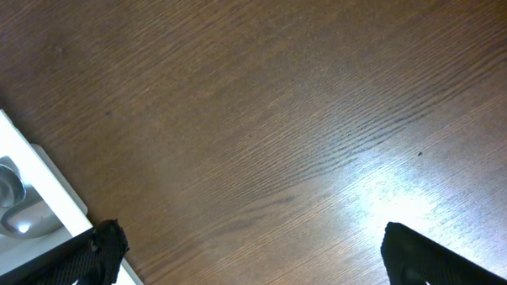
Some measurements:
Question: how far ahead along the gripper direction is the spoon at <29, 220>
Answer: 0.120 meters

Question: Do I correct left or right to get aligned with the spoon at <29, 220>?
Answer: Left

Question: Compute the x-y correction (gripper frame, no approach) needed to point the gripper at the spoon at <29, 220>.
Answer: Left: 0.203 meters / down: 0.103 meters

